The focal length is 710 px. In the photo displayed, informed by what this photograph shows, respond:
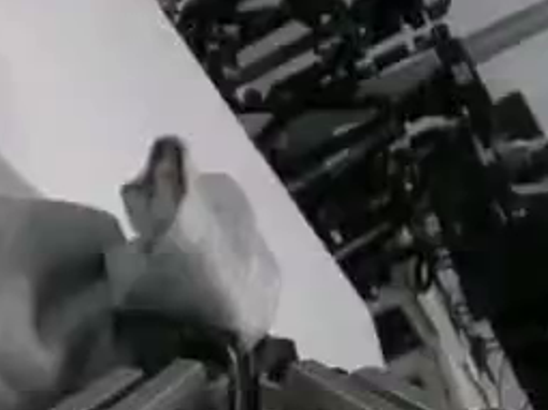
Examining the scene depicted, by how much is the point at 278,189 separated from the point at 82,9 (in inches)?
13.09

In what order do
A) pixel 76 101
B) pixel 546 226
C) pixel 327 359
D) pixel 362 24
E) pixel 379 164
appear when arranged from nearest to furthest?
pixel 76 101
pixel 327 359
pixel 362 24
pixel 379 164
pixel 546 226

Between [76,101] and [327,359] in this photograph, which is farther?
[327,359]

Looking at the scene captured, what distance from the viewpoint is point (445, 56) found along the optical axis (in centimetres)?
148.2

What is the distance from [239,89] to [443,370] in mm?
735

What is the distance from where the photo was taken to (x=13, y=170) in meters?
0.30

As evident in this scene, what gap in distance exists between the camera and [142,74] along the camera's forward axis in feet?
1.65

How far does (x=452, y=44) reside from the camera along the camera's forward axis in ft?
4.90

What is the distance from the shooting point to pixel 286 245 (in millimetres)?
677

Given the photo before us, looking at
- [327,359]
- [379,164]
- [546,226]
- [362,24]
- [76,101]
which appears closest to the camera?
[76,101]

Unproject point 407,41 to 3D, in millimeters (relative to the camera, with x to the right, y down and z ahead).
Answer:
(287, -359, 1583)

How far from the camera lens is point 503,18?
1904mm

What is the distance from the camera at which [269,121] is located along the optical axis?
146.9 centimetres

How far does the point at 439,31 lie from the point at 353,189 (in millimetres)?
386

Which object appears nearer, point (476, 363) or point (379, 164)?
point (379, 164)

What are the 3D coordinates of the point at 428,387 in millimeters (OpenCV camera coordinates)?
(317, 380, 1541)

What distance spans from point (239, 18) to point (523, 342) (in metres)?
1.33

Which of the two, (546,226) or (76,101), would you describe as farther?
(546,226)

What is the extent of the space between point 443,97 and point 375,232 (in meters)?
0.35

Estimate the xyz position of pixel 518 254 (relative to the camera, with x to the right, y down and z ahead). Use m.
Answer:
(0.587, 0.118, 1.801)

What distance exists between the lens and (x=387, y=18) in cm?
128.8

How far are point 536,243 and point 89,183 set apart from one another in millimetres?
1595

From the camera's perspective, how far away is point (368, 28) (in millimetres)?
1298
